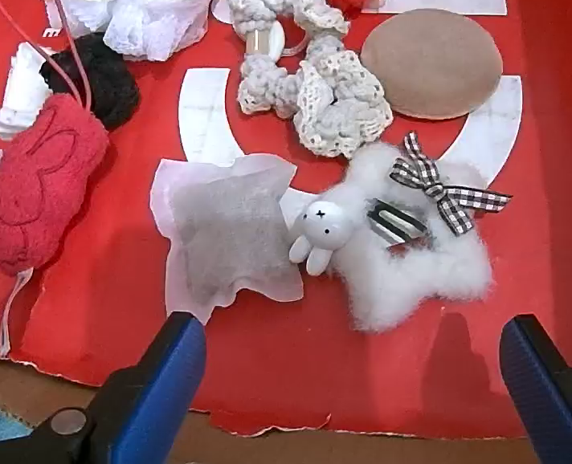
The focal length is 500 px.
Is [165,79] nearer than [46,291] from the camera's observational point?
No

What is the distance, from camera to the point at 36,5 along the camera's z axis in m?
0.254

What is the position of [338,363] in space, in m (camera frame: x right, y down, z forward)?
(0.016, 0.041, 0.149)

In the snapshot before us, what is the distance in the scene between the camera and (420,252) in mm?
144

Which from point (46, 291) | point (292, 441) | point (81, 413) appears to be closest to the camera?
point (81, 413)

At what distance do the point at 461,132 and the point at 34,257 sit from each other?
0.164m

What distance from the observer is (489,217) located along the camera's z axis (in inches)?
6.12

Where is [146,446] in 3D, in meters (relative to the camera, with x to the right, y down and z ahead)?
(-0.026, 0.039, 0.082)

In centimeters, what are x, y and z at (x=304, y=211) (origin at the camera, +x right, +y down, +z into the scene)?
(0.6, -0.6, 15.5)

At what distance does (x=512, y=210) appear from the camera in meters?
0.154

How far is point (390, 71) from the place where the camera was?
0.580 ft

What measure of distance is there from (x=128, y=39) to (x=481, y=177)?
142mm

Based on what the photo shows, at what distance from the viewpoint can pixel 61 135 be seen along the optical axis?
162mm

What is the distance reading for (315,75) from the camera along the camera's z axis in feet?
0.526

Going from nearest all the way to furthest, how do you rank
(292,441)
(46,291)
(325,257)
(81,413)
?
(81,413), (292,441), (325,257), (46,291)

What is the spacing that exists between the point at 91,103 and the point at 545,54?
18.1 centimetres

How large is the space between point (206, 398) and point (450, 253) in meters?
0.089

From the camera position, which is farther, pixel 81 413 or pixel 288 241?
pixel 288 241

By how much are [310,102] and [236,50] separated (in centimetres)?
6.1

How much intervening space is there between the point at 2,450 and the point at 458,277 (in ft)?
0.412

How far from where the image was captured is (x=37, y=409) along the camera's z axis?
0.425 ft

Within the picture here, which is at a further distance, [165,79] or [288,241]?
[165,79]

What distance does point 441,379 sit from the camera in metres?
0.141
